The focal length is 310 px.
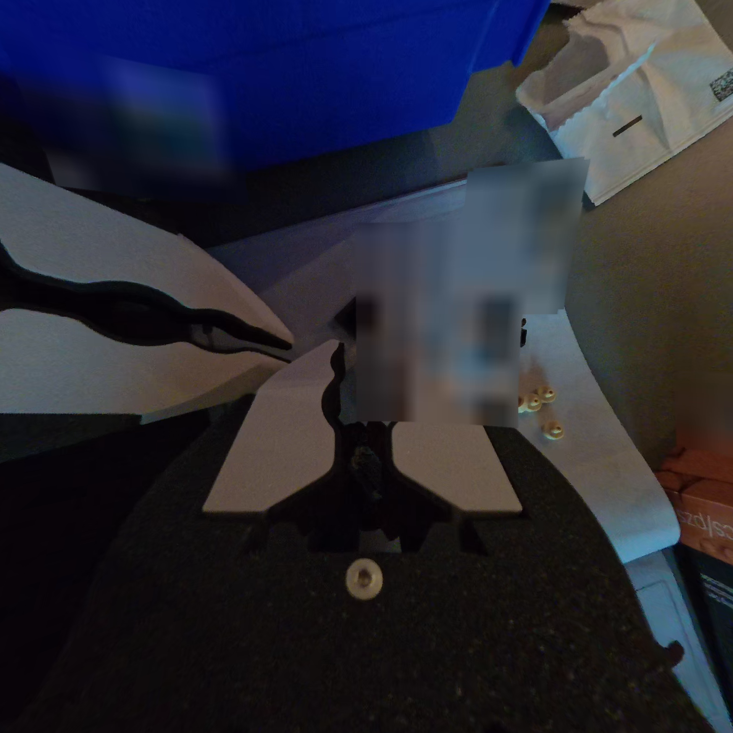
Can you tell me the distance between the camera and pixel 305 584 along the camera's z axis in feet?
0.159

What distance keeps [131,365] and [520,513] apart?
10.8cm

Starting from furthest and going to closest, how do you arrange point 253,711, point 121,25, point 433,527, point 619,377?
point 619,377 > point 121,25 > point 433,527 > point 253,711

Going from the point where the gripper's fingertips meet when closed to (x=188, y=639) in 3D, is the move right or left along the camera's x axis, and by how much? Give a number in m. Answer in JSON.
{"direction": "left", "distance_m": 0.024}

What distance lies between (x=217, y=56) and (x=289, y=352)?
0.105m

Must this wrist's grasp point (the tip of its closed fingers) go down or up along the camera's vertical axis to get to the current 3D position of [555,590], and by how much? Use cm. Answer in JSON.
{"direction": "down", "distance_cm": 4.8}

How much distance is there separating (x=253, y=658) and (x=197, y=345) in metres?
0.086

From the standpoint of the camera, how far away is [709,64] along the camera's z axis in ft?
0.511

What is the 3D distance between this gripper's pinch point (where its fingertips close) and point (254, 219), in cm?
8.6

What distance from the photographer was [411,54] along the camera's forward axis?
113 millimetres

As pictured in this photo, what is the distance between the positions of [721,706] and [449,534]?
0.601 feet

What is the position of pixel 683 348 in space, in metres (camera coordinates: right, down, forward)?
(0.153, -0.009, 0.148)

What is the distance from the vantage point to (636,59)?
11.9cm

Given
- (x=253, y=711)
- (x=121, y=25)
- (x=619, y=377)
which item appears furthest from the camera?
(x=619, y=377)

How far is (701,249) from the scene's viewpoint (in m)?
0.155

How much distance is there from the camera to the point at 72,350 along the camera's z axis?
0.082 m

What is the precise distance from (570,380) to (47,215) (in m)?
0.197

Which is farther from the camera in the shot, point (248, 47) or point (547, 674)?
point (248, 47)

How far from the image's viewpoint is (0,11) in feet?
0.248

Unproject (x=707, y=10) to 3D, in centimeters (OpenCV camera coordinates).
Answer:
(19.1, -20.0, 17.2)

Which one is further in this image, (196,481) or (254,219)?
(254,219)

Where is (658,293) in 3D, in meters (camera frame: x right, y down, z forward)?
(0.144, -0.036, 0.152)

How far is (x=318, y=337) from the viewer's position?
0.148 meters

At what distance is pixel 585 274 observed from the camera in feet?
0.503

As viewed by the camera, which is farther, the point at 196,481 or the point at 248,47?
the point at 248,47

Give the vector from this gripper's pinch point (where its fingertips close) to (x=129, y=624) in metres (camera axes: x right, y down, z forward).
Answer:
(-0.035, 0.050, -0.096)

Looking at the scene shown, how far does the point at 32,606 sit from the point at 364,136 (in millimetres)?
241
